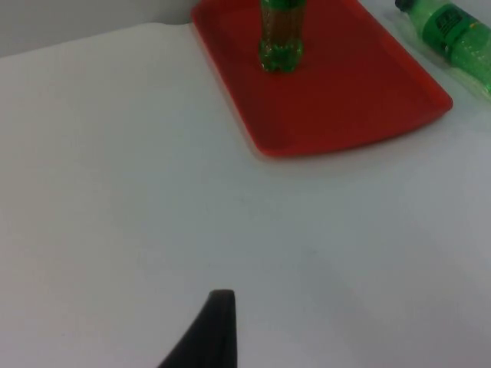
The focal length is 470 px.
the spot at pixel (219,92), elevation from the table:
0.0 cm
